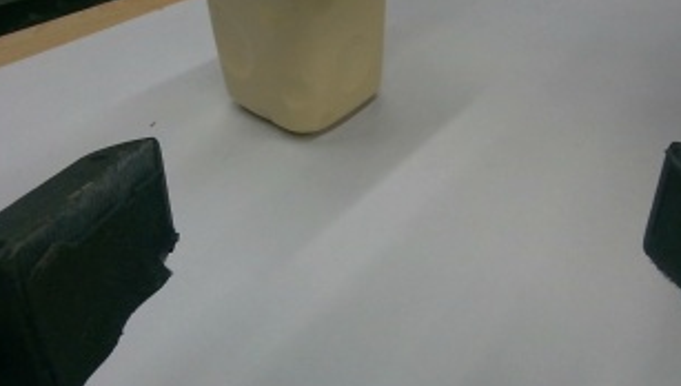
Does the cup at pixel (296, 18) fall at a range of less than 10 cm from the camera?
nope

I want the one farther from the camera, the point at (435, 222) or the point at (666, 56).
the point at (666, 56)

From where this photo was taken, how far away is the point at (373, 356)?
19.1 cm

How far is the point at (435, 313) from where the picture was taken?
20.3 cm

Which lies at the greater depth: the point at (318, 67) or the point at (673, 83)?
the point at (673, 83)

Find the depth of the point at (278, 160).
27.9 cm

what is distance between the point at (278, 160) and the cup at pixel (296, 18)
8.1 cm

